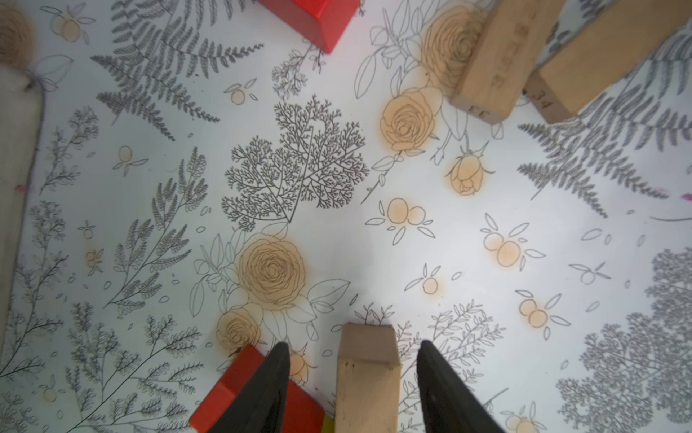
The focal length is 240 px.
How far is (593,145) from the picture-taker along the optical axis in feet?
0.389

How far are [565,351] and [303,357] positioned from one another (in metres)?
0.144

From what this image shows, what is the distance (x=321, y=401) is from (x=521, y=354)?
0.381ft

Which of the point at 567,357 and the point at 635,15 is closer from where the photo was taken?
the point at 635,15

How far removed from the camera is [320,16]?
97mm

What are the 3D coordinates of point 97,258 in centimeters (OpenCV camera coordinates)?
(-15.2, 2.5, 14.7)

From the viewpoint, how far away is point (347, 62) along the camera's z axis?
0.124m

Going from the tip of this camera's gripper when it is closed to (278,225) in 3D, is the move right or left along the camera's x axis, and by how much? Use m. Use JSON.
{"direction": "left", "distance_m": 0.040}

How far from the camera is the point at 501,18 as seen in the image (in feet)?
0.342

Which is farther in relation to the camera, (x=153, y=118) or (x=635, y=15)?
(x=153, y=118)

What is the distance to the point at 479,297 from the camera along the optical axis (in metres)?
0.131

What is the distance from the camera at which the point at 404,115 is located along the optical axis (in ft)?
0.408

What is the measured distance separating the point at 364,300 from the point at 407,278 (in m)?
0.027

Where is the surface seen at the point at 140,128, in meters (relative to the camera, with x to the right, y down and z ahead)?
(-0.117, -0.045, 0.136)

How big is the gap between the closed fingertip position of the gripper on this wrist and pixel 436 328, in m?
0.063

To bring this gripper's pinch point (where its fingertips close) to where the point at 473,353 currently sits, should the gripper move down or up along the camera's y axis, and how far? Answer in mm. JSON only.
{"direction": "down", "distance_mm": 21}

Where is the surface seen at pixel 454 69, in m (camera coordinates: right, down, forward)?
(0.052, -0.068, 0.120)

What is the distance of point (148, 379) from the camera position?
15.3cm

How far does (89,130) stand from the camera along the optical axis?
139mm

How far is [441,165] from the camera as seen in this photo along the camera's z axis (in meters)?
0.125

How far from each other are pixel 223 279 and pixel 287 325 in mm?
45

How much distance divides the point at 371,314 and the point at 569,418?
4.79 inches

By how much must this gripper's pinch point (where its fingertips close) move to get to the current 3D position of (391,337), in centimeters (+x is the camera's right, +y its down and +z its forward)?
(2.2, 0.9, 3.1)

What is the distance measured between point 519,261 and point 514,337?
40 millimetres
